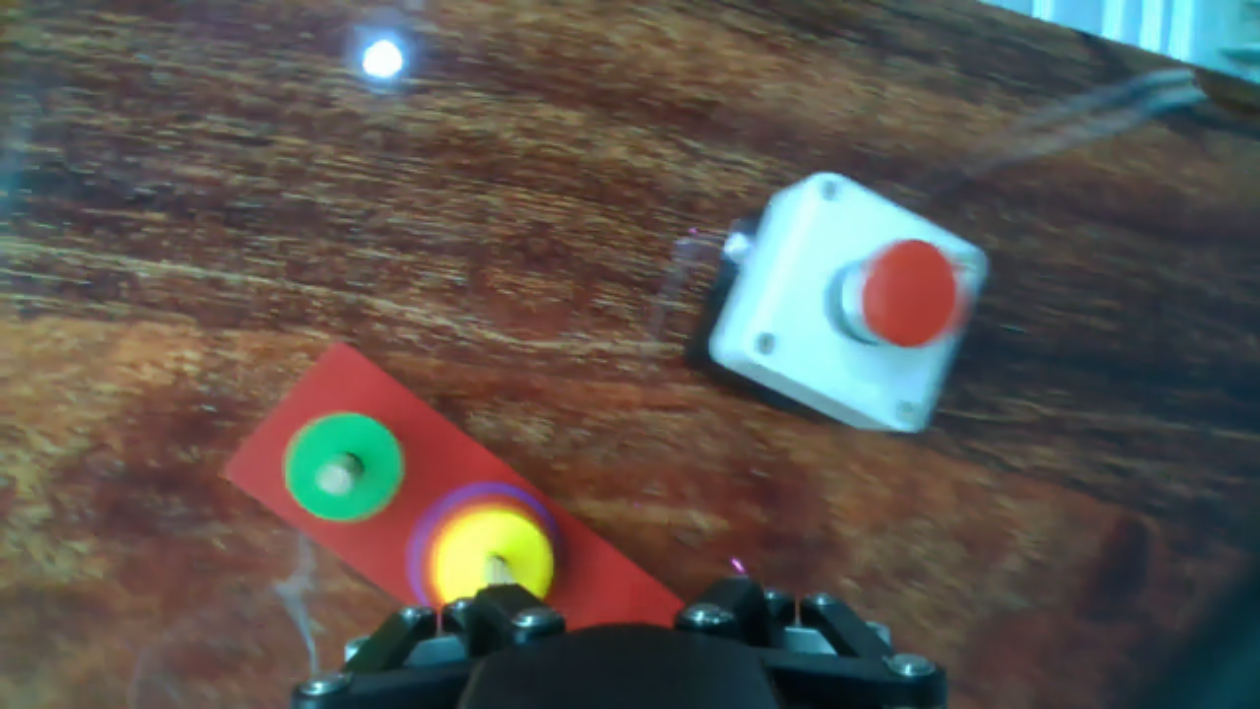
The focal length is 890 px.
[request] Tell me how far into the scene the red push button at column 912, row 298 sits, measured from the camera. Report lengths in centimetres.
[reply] 27.2 centimetres
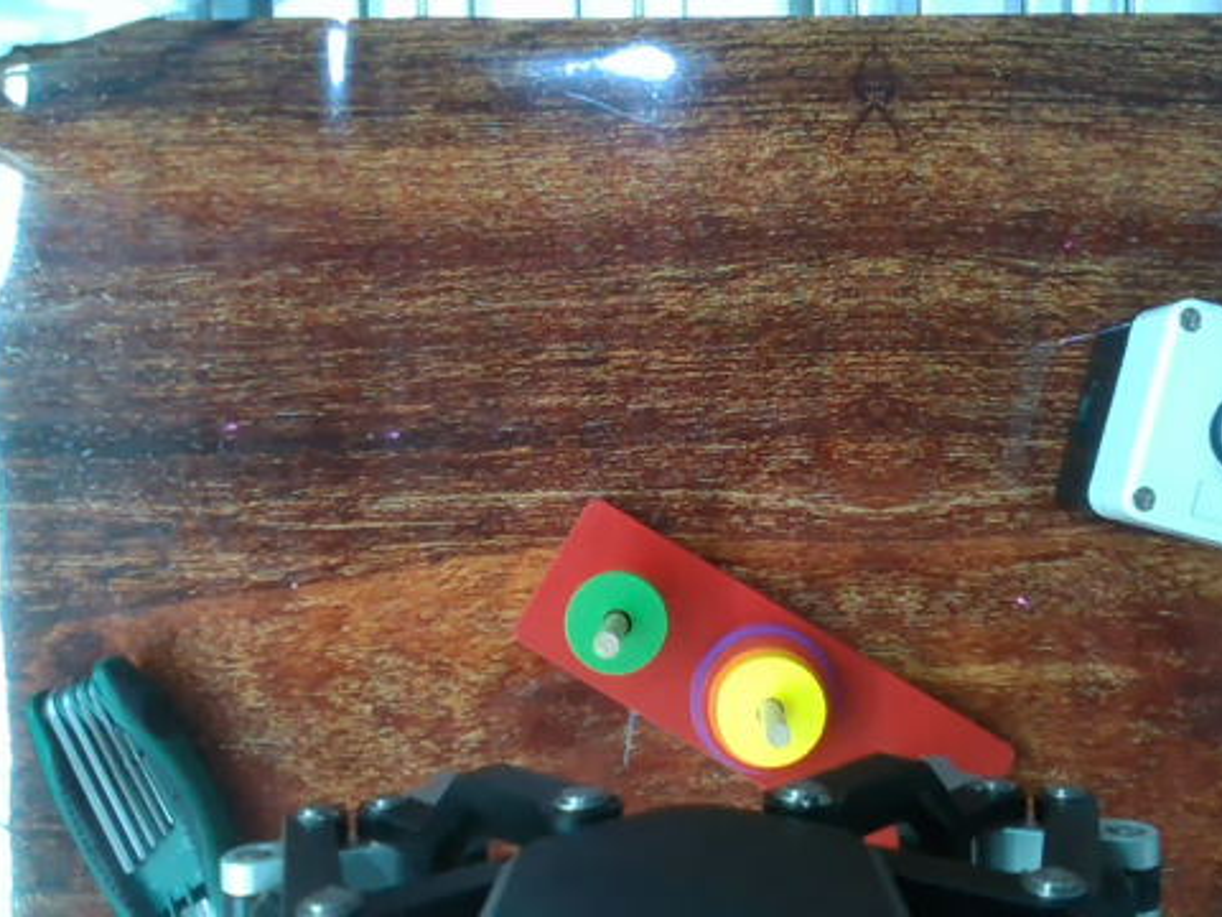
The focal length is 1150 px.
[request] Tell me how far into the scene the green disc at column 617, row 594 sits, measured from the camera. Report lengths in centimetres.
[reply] 37.4 centimetres
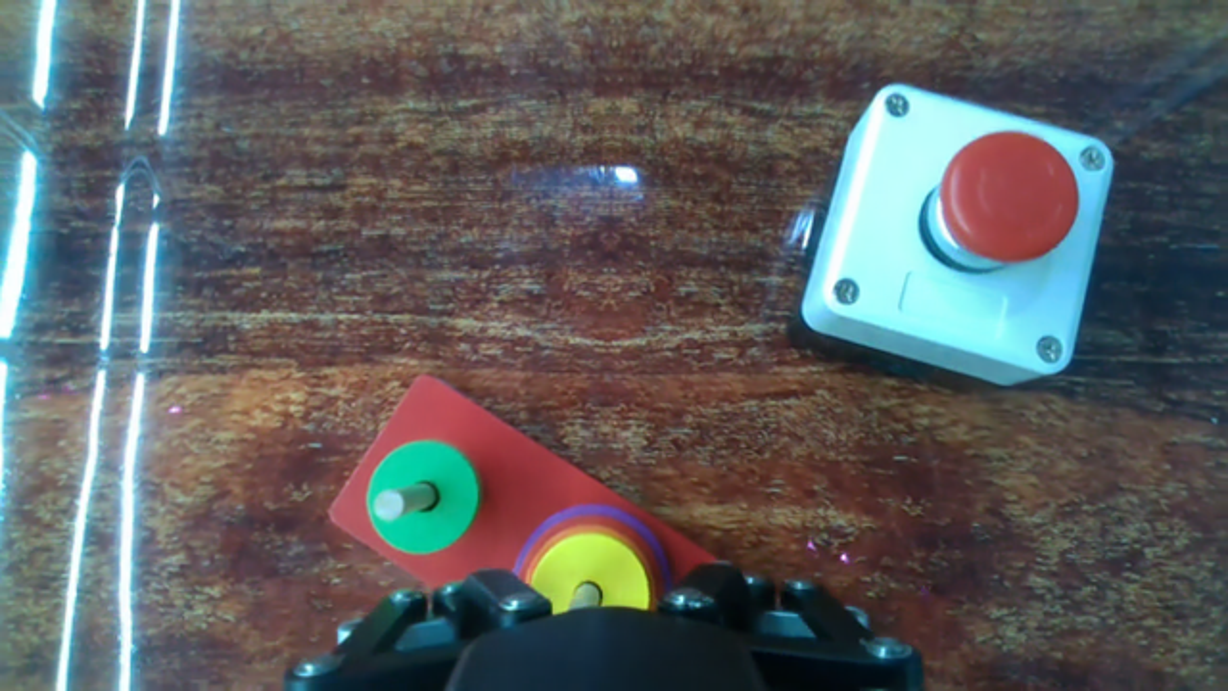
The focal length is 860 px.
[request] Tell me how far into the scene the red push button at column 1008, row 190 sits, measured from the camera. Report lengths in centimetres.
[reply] 21.7 centimetres
